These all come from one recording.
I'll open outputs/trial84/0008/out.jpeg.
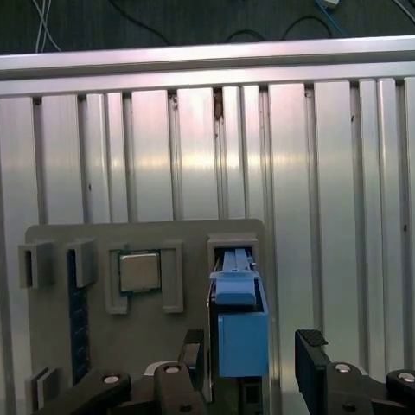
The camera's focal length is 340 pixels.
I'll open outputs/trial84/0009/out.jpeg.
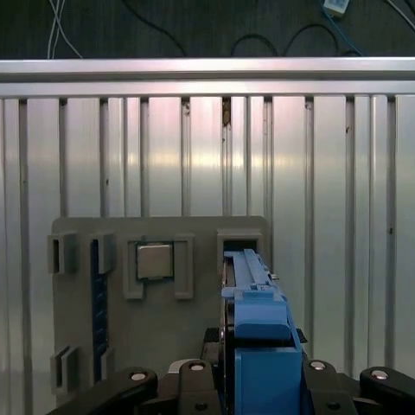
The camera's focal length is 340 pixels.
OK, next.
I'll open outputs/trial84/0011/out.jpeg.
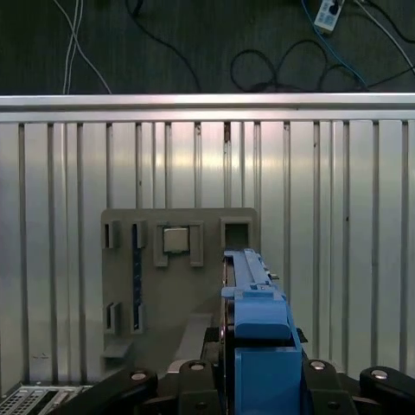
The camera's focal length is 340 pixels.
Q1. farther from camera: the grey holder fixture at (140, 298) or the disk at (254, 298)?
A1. The grey holder fixture

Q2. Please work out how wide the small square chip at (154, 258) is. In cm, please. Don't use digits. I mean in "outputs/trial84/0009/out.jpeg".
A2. Three centimetres

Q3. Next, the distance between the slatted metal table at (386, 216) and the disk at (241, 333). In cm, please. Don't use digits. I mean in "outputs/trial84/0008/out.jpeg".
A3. Twenty-one centimetres

